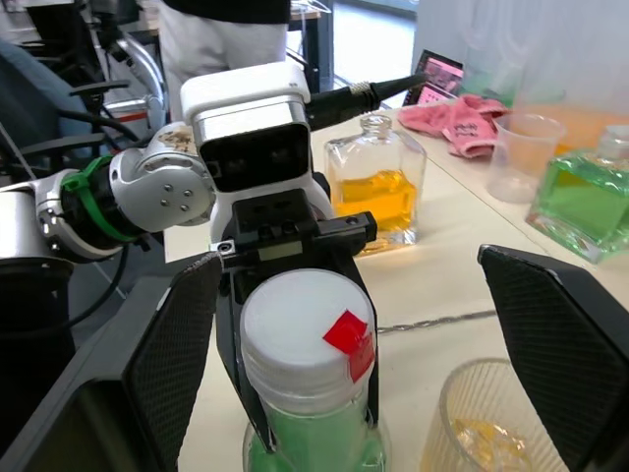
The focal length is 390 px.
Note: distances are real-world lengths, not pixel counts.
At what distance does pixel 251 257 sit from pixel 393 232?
0.904 feet

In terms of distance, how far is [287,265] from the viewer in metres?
0.164

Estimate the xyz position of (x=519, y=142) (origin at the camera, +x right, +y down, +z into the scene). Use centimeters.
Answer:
(24.3, -10.6, 45.2)

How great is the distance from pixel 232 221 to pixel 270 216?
22mm

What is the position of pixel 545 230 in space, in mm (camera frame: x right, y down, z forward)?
(264, -2, 434)

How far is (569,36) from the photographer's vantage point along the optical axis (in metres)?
0.467

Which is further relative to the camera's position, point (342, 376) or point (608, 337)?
point (342, 376)

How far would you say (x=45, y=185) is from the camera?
9.92 inches

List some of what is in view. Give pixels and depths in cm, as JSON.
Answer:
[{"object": "square bottle", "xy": [373, 194], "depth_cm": 37.8}]

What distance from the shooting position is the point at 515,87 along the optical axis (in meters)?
0.594

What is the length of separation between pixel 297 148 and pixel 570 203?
377mm

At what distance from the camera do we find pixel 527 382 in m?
0.082

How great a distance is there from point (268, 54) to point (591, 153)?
84.0cm

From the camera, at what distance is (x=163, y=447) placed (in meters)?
0.066

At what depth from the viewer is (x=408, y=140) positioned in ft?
1.222

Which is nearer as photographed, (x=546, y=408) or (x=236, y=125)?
(x=546, y=408)

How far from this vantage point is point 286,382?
3.55 inches
